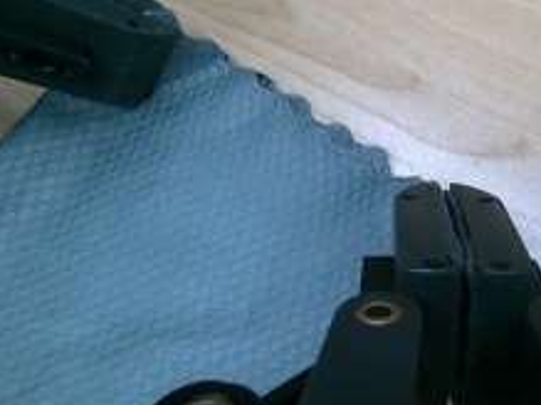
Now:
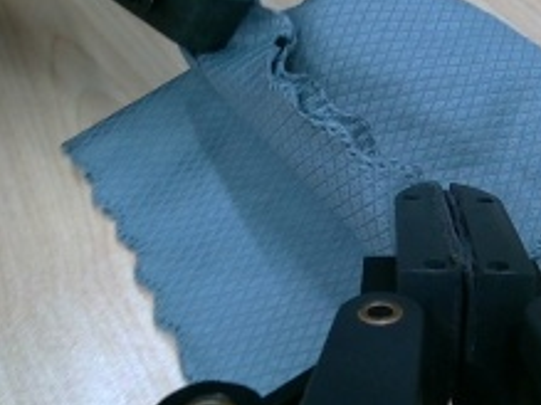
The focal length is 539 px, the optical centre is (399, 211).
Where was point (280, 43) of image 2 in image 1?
moved
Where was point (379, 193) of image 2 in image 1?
moved
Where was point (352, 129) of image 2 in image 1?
moved
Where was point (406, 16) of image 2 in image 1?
out of view
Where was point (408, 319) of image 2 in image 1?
on the gripper
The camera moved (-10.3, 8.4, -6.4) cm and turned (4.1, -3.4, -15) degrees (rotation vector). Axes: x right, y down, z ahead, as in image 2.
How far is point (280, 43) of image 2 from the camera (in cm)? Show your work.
Match in image 1: it moved, so can't triangulate
Depth: about 13.1 cm
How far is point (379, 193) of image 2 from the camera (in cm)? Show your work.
Match in image 1: it moved, so can't triangulate
Depth: about 10.6 cm
